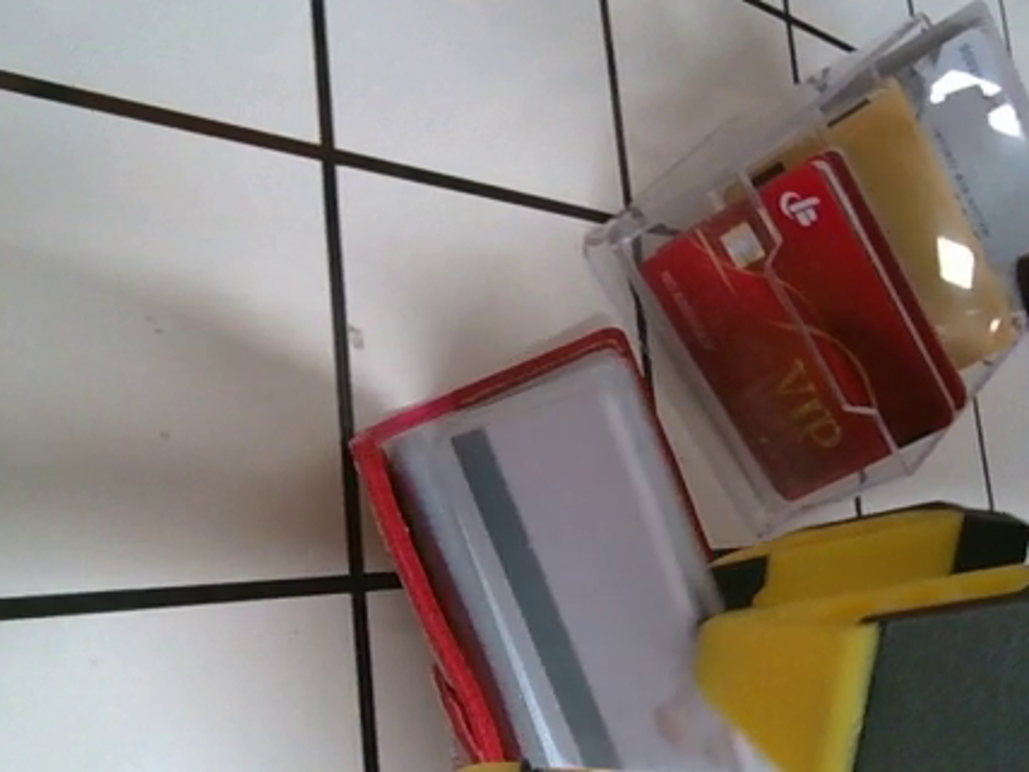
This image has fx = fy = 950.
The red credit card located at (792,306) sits 265 mm from the camera.
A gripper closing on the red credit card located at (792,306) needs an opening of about 61 mm.
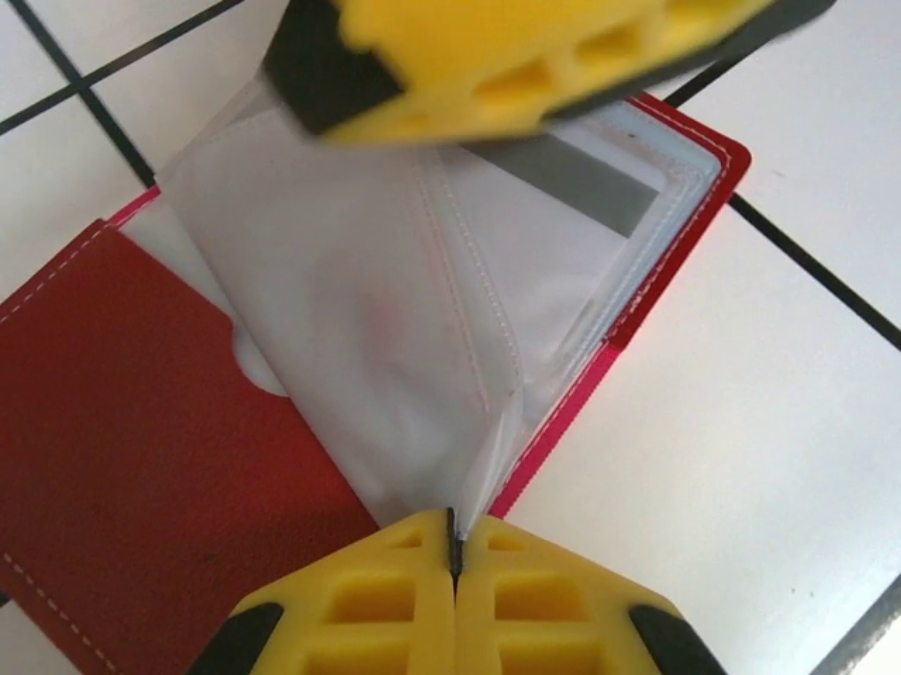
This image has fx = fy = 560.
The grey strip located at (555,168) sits 126 mm from the camera.
